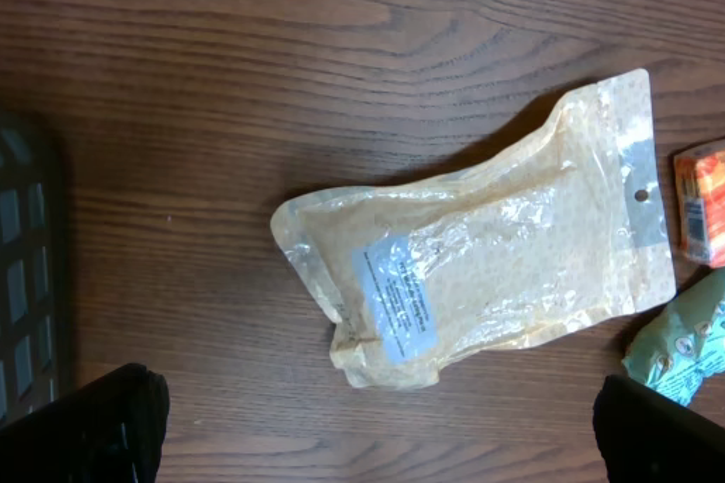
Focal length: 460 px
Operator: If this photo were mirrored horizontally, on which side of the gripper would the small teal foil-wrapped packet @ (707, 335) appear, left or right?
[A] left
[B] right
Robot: A
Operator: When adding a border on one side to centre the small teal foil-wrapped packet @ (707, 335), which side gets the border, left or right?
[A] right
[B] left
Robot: A
